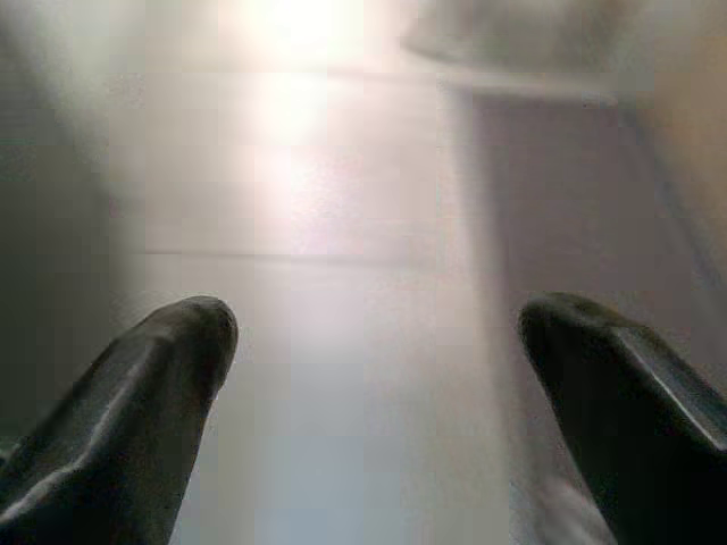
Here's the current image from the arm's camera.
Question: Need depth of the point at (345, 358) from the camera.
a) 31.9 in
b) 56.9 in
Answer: a) 31.9 in

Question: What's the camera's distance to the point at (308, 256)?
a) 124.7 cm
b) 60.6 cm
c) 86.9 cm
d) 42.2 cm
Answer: c) 86.9 cm

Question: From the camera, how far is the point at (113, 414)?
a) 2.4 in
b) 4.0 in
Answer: a) 2.4 in

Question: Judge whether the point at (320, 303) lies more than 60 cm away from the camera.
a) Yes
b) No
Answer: a) Yes

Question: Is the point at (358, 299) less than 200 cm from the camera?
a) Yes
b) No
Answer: a) Yes

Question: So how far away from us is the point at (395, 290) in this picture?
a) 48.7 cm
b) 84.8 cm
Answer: b) 84.8 cm

